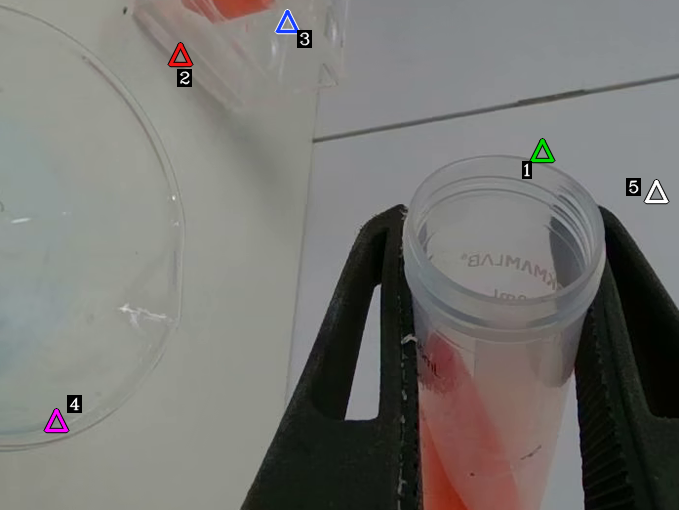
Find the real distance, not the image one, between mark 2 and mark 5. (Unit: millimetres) about 269mm
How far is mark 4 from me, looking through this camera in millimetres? about 239mm
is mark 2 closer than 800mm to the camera yes
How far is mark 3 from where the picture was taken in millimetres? about 316mm
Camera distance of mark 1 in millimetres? about 388mm
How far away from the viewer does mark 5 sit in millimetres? about 345mm
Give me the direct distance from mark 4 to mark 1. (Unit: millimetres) about 297mm
